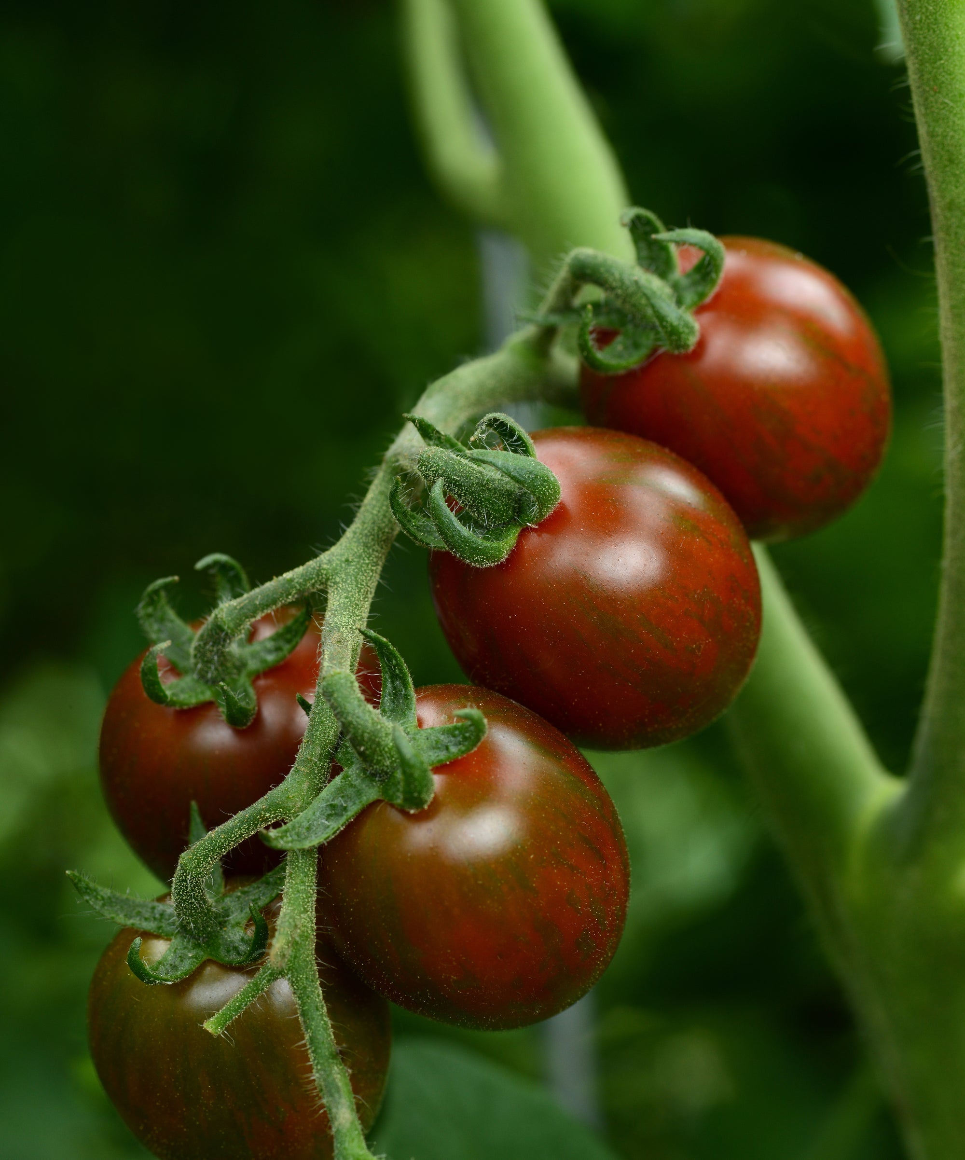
Q1. Next: the point at (x=572, y=792) or the point at (x=866, y=383), which is closer to the camera?
A) the point at (x=866, y=383) B) the point at (x=572, y=792)
A1. B

Q2. Next: the point at (x=786, y=810) or the tomato calyx near (x=377, y=752), which is closer to the camera?
A) the point at (x=786, y=810) B) the tomato calyx near (x=377, y=752)
A2. B

Q3. In this picture, how far from the camera is the ripe red tomato near (x=484, y=877)?
A) 95 cm B) 20 cm C) 9 cm D) 44 cm
A3. B

Q4. Where along the depth axis is the point at (x=454, y=522), counting from the camera?
A) 13 cm B) 21 cm
A4. B

Q5. Judging from the image, how far is the tomato calyx near (x=377, y=752) from the point at (x=572, y=792)?
A) 2 cm B) 1 cm C) 4 cm
A5. A

Q6. Find the distance between the point at (x=454, y=522) and the ripe red tomato near (x=484, y=877).
A) 2 cm B) 4 cm
A6. B

